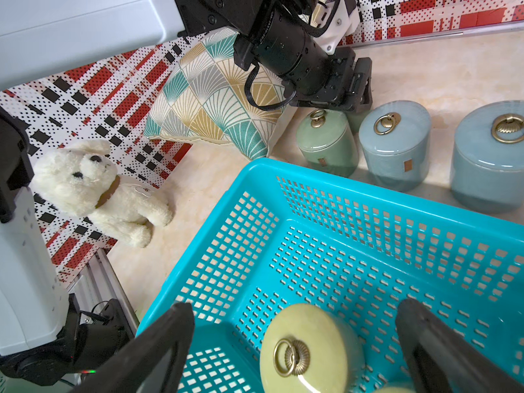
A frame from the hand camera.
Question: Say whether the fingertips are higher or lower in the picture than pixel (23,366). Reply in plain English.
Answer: The fingertips are higher in the picture.

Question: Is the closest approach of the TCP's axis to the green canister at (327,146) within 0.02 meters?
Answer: No.

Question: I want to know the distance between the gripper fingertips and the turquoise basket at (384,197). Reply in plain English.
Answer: Distance is 0.146 meters.

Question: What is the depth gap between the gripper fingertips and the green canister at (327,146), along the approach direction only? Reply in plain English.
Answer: Roughly 0.234 meters.

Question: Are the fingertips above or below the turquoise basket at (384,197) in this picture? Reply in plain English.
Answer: The fingertips appear below the turquoise basket at (384,197) in the picture.

